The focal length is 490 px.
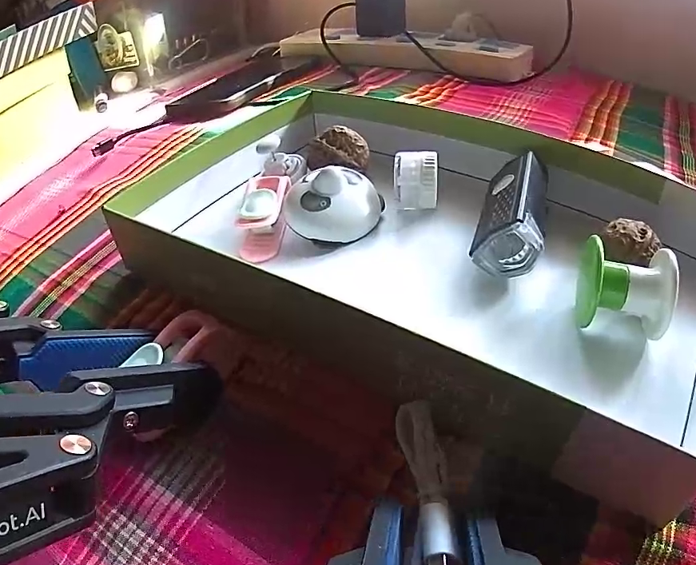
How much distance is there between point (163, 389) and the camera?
0.437 feet

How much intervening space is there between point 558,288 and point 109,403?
0.527 feet

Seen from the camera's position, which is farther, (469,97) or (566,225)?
(469,97)

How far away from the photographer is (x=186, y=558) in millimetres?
116

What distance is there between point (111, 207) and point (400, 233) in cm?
13.0

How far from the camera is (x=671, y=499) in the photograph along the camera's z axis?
95mm

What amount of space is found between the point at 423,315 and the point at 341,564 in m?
0.106

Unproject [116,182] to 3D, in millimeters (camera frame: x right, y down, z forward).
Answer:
(-161, -75, 312)

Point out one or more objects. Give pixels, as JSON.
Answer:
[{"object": "coiled white USB cable", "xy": [430, 494]}]

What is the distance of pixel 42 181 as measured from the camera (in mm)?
357

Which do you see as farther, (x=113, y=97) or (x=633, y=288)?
(x=113, y=97)

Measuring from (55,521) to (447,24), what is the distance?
1.901 feet

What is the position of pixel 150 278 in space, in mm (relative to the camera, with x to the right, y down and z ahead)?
(-88, -5, 207)

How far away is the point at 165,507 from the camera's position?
0.129 meters

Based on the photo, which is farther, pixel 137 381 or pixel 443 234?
pixel 443 234

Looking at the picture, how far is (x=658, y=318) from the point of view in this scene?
14.1cm

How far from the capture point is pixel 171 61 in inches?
21.43

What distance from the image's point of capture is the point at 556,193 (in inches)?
8.84
